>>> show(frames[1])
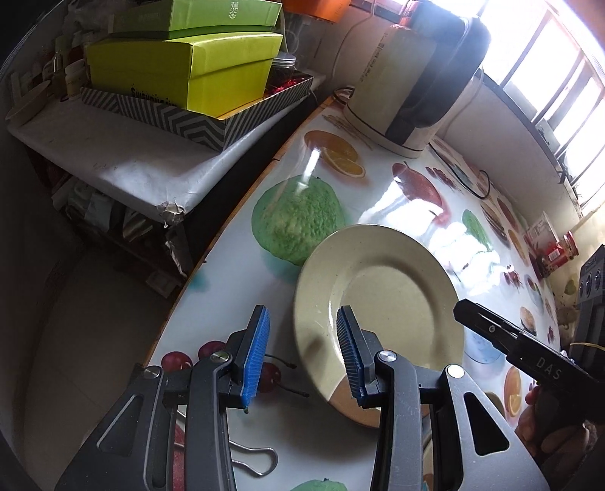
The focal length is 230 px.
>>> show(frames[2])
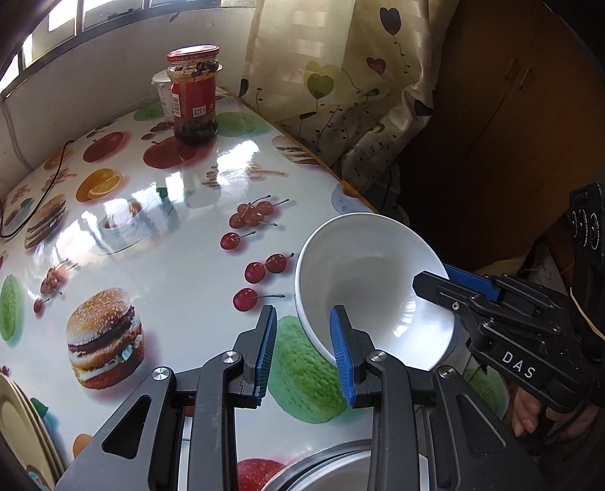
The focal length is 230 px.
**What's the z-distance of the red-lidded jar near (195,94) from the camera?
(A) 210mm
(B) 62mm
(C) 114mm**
A

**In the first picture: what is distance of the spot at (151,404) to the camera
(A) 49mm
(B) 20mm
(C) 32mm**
A

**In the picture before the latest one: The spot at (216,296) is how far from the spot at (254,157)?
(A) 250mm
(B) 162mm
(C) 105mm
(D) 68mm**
B

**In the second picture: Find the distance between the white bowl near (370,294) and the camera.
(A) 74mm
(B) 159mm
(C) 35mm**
B

